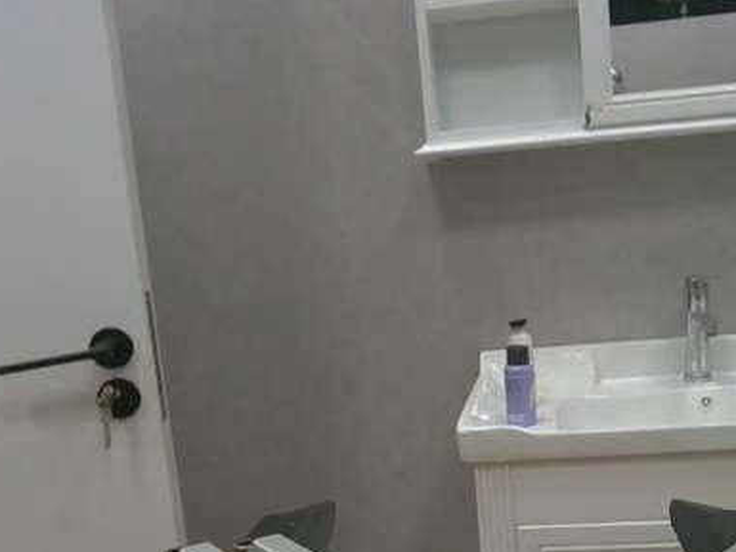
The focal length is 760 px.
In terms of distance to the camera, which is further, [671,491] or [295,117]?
[295,117]

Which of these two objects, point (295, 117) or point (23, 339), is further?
point (295, 117)

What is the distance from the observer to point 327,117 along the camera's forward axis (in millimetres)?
1465

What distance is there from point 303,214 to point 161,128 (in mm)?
326

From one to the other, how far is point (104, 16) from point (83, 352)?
0.406m

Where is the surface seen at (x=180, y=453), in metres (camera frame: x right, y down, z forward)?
(-0.385, 0.372, 1.596)

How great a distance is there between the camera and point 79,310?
0.997 m

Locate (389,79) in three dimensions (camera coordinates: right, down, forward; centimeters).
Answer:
(4.3, -36.1, 143.0)

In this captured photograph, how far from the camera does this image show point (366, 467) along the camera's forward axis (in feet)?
4.936

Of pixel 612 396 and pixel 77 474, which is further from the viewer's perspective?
pixel 612 396

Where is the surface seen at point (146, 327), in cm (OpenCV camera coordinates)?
(-27.4, 6.7, 98.0)

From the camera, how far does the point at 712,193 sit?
4.260ft

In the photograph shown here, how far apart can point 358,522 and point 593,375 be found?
57.3 centimetres

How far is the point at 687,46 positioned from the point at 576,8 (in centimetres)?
21.1

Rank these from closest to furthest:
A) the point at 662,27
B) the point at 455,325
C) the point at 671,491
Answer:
the point at 671,491 → the point at 662,27 → the point at 455,325

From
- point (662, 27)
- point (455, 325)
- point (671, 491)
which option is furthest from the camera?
point (455, 325)

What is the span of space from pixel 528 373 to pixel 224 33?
883 mm

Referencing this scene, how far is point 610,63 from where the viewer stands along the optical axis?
4.032ft

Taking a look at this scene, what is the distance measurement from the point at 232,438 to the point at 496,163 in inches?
30.25

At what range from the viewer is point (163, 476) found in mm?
995

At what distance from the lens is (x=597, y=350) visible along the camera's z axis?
134.3 cm

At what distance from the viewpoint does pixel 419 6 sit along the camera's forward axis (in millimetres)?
1310

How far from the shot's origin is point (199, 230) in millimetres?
1548
